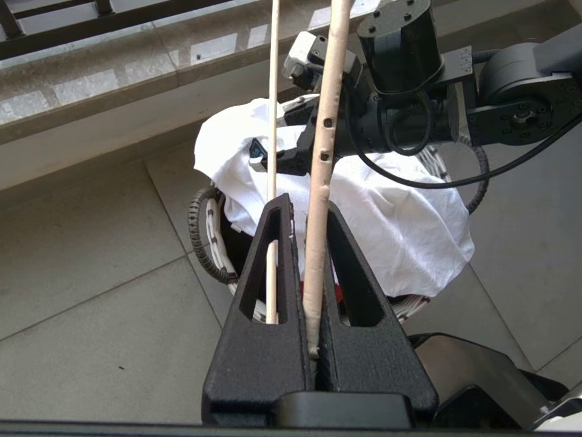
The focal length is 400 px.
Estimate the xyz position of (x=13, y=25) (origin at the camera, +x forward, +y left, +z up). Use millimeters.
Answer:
(517, 380, 265)

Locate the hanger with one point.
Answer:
(321, 170)

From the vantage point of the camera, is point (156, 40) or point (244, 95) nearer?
point (156, 40)

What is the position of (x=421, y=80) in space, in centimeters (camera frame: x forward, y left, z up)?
(32.0, -10.2, 10.9)

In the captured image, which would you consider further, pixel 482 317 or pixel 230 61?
pixel 482 317

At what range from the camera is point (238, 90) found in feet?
2.729

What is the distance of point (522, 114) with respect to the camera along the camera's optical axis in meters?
0.311

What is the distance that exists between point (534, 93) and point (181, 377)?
2.438 feet

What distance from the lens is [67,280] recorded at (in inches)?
30.25

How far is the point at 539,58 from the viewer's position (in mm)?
301

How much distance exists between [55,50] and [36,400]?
622 millimetres

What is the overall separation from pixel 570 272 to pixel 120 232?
44.91 inches

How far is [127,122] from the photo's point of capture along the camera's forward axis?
73.4 cm

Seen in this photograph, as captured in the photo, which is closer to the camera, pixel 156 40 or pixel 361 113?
pixel 361 113

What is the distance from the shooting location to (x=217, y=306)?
0.832 metres

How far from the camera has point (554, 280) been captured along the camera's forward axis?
107.6cm

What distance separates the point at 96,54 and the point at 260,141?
0.329 meters

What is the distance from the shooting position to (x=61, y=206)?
31.49 inches
